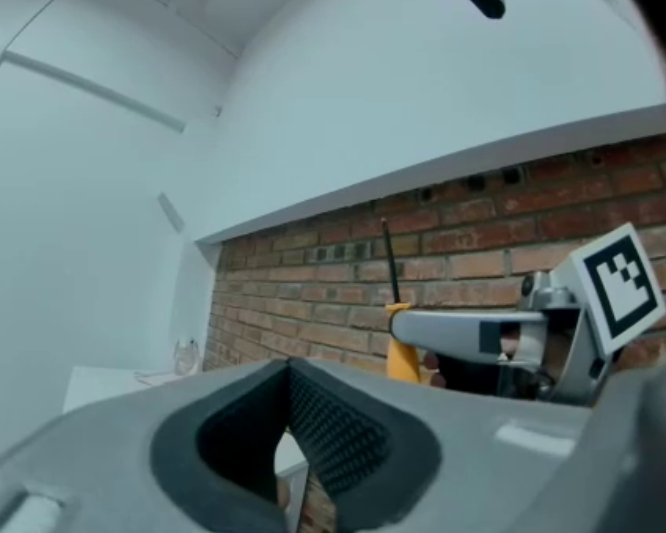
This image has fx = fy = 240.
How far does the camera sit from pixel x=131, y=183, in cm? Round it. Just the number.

92

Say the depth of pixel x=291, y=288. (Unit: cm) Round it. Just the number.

78

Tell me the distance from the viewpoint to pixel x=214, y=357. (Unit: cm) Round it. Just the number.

101

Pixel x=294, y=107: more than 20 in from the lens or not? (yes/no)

yes

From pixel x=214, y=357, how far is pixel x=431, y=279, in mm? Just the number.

1003

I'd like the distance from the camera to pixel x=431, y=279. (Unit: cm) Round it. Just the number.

52

